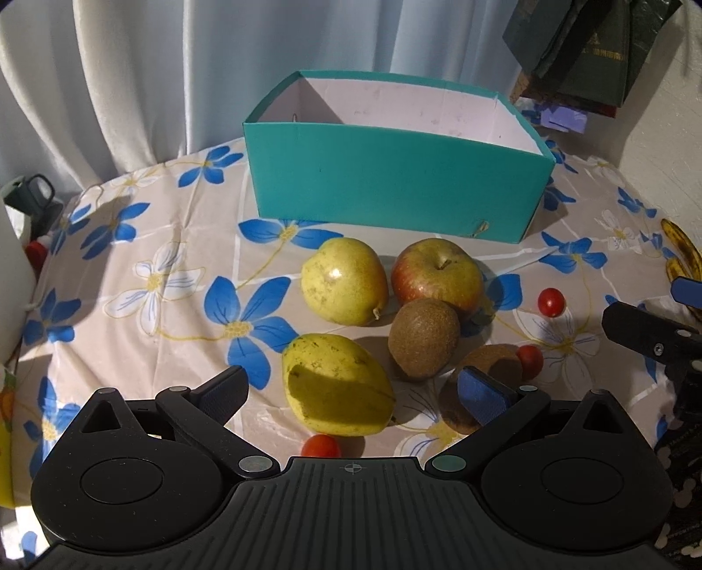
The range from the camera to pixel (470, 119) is 15.8 in.
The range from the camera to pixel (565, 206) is 14.8 in.
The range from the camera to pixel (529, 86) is 15.1 in.
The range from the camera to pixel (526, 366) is 8.4 in.
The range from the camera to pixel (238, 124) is 17.2 in.
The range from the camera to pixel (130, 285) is 10.6 in.
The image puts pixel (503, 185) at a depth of 10.4 in.
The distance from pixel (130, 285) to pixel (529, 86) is 23.5 in.
